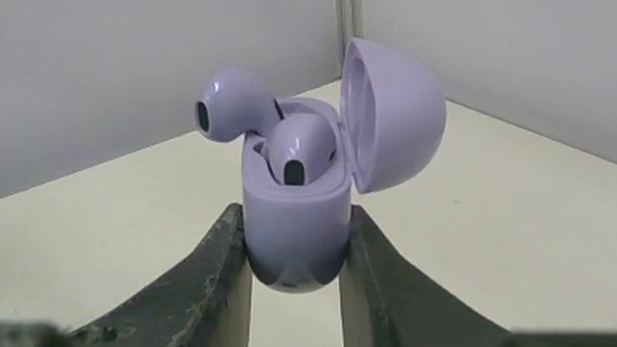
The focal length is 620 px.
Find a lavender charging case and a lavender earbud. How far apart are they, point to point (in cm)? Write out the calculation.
Lavender charging case: at (389, 128), depth ≈ 10.4 cm
Lavender earbud: at (235, 104), depth ≈ 12.1 cm
Offset across the image ≈ 2.8 cm
Depth offset = 12.1 - 10.4 = 1.7 cm
Straight-line distance = √(offset across the image² + depth offset²) = √(2.8² + 1.7²) = 3.3 cm
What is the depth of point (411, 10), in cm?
88.2
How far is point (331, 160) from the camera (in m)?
0.12
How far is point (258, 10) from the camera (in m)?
0.91
